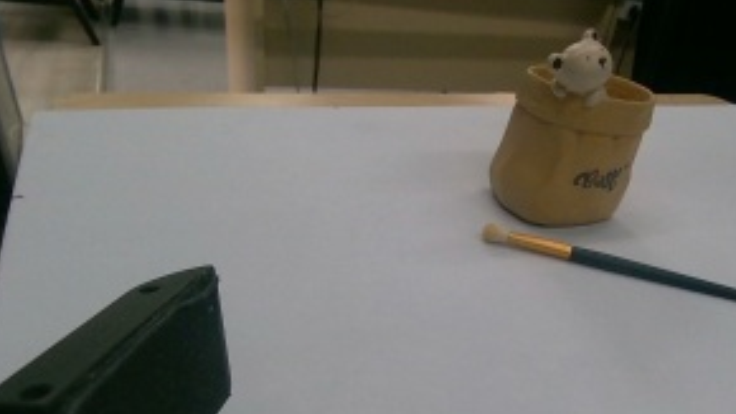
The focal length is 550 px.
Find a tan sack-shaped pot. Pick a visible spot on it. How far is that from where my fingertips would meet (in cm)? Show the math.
Where the fingertips would meet: at (490, 289), depth ~ 11.2 cm
Tan sack-shaped pot: at (569, 143), depth ~ 29.8 cm
Forward = object depth - fingertip depth = 29.8 - 11.2 = 18.6 cm
Right of the fingertips ~ 6.0 cm
Down from the fingertips ~ -7.6 cm
Straight-line distance = sqrt(forward**2 + right**2 + down**2) = sqrt(18.6**2 + 6.0**2 + (-7.6)**2) = 21.0 cm
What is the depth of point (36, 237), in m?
0.245
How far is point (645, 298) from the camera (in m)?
0.279
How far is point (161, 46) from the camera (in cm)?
291.9
